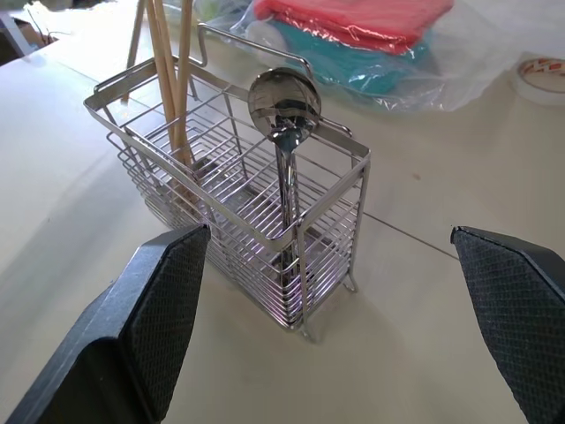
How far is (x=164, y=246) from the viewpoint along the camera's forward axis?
7.8 centimetres

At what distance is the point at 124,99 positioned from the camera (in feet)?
0.908

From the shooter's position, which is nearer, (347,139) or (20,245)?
(347,139)

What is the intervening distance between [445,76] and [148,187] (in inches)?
14.57

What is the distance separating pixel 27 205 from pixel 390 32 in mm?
479

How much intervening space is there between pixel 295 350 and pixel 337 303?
0.173ft

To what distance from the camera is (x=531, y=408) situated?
68mm

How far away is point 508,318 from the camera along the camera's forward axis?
0.075 m

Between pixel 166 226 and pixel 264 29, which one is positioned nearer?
pixel 166 226

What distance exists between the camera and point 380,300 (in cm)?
28.7

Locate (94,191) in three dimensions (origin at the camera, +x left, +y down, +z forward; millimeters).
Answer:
(216, -24, 407)

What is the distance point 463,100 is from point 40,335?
524 millimetres

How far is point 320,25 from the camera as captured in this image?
453mm

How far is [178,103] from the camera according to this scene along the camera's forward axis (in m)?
0.298

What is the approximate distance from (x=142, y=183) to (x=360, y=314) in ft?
0.752

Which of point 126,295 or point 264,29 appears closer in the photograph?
point 126,295

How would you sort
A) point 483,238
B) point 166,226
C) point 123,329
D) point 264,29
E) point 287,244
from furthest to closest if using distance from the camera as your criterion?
point 264,29 > point 166,226 > point 287,244 > point 483,238 > point 123,329

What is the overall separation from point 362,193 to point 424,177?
0.187m

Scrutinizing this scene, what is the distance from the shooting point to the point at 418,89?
0.418 metres

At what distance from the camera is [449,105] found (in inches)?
17.02

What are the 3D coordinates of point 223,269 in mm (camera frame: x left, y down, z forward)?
(47, 51, 306)

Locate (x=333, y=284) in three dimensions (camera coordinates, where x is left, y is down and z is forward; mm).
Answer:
(-44, 59, 280)

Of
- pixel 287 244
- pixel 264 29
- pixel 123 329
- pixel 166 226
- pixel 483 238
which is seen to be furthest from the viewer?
pixel 264 29
